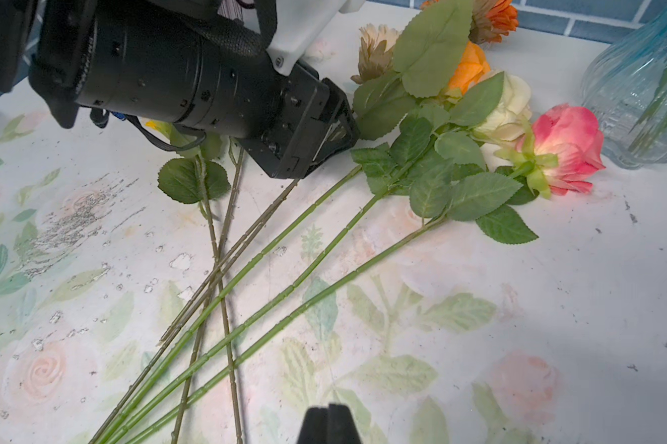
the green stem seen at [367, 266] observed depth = 30 cm
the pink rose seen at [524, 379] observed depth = 25 cm
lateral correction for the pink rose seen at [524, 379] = right 15 cm
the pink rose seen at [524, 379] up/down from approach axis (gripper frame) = down 11 cm
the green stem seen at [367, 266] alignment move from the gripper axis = right 4 cm, down 8 cm
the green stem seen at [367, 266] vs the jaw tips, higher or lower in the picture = higher
